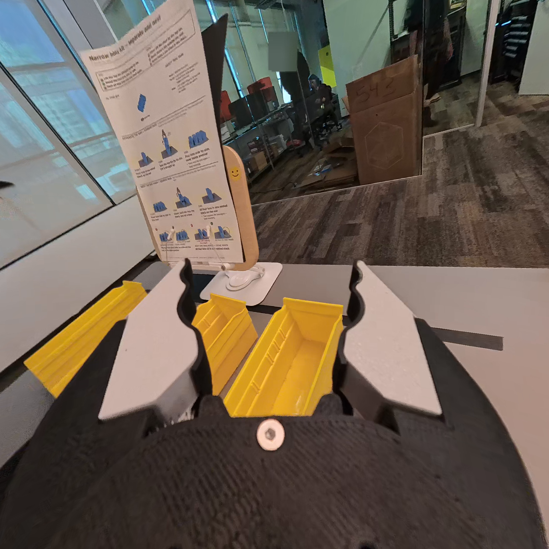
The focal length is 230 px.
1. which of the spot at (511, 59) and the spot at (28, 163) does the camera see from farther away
the spot at (511, 59)
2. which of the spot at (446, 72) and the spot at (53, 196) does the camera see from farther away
the spot at (446, 72)
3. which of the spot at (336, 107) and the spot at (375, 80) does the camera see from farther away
the spot at (336, 107)
